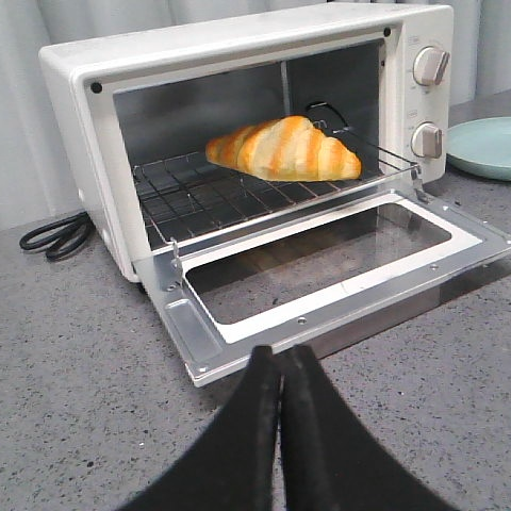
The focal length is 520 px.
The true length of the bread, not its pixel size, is 0.139m.
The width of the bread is 0.057m.
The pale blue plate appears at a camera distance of 0.701m.
